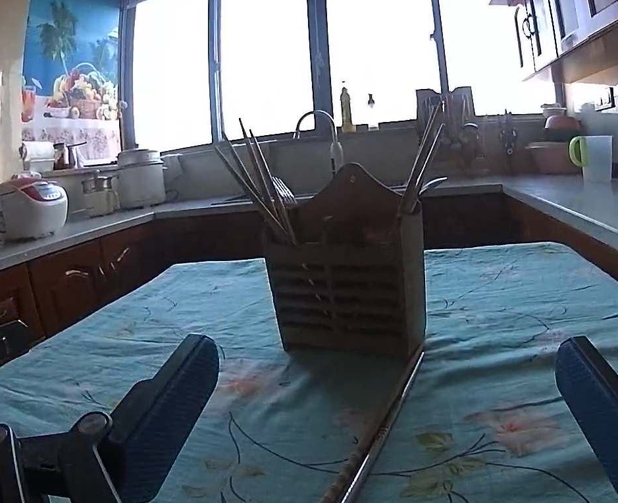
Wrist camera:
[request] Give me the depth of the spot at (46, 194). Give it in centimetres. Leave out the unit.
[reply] 122.9
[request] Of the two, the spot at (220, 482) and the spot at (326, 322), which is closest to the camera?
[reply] spot at (220, 482)
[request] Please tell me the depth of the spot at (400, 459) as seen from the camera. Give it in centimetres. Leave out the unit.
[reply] 23.9
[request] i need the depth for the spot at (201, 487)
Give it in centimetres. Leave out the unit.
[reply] 23.1
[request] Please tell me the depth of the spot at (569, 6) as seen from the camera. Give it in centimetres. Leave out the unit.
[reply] 97.5
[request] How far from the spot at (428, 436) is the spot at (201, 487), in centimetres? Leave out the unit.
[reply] 16.0
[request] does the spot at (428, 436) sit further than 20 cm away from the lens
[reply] Yes
